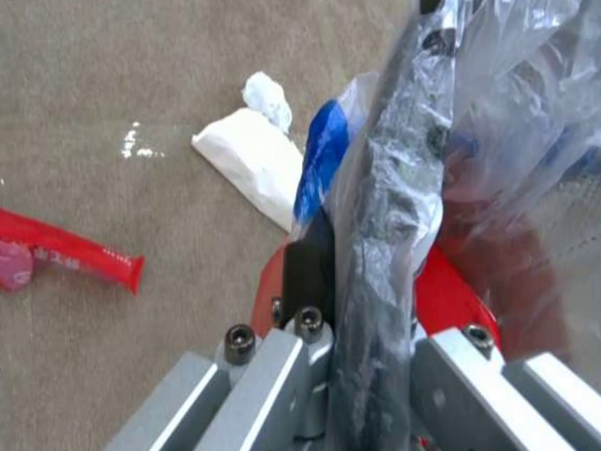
real distance the trash bin at column 386, row 214 to the flat white packet at column 252, row 161 = 42 cm.
estimated depth of pixel column 149, row 309 = 41 cm.
pixel column 139, row 436 depth value = 7 cm.
